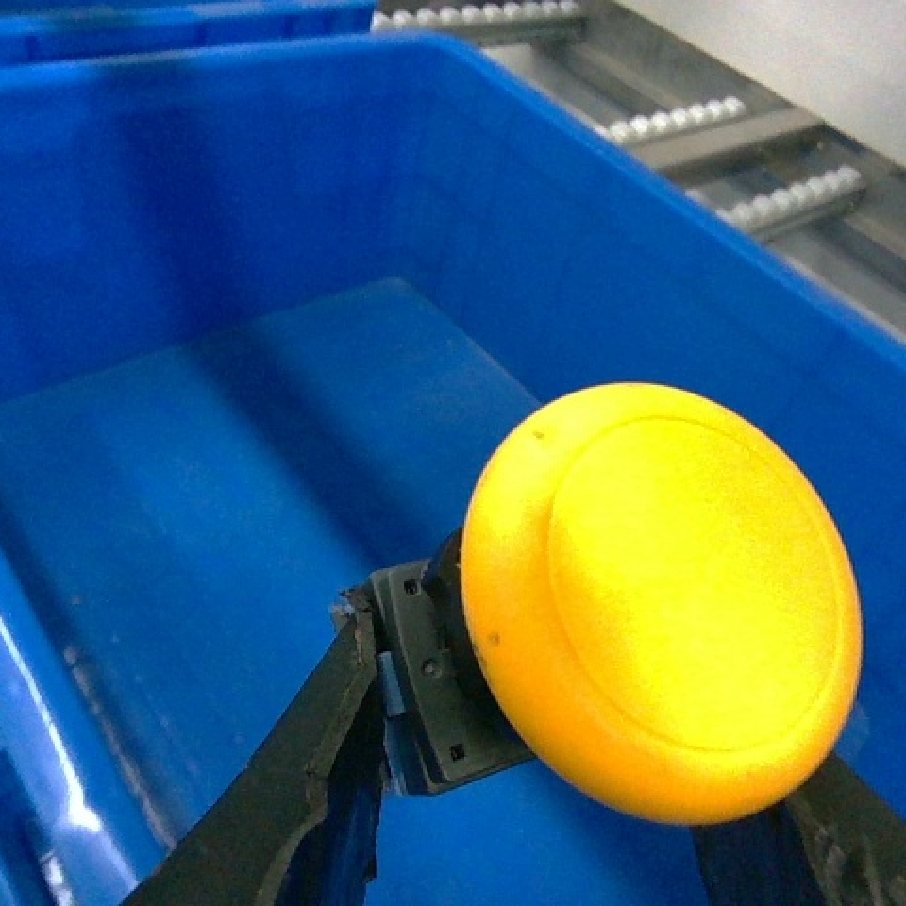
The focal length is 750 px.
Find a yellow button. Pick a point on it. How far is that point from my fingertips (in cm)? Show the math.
Where the fingertips would meet: at (521, 638), depth: about 10.1 cm
Yellow button: at (659, 593), depth: about 6.2 cm
Ahead = object depth - fingertip depth = 6.2 - 10.1 = -3.9 cm
Right of the fingertips: about 0.8 cm
Down from the fingertips: about -1.2 cm
Straight-line distance = sqrt(ahead^2 + right^2 + down^2) = sqrt((-3.9)^2 + 0.8^2 + (-1.2)^2) = 4.2 cm
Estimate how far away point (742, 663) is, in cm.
6.2
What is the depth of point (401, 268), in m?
0.511
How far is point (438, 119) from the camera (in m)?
0.431
